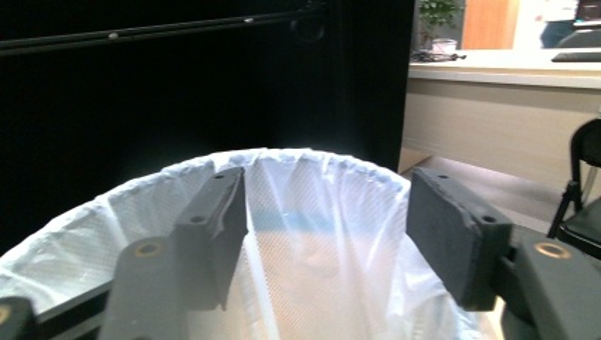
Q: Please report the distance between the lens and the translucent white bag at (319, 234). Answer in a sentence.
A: Relative to the camera, the translucent white bag at (319, 234) sits at a depth of 0.27 m.
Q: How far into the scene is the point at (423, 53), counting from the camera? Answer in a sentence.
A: The point at (423, 53) is at a depth of 1.82 m.
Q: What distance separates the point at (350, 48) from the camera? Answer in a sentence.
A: The camera depth at the point at (350, 48) is 1.58 m.
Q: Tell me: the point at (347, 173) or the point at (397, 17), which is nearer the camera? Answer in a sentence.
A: From the camera's viewpoint, the closer of the point at (347, 173) and the point at (397, 17) is the point at (347, 173).
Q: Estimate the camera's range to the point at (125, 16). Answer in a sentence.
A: From the viewpoint of this photo, the point at (125, 16) is 1.14 m away.
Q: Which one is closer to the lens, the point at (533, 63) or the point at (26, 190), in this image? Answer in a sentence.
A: When the point at (533, 63) and the point at (26, 190) are compared by distance to the camera, the closer is the point at (26, 190).
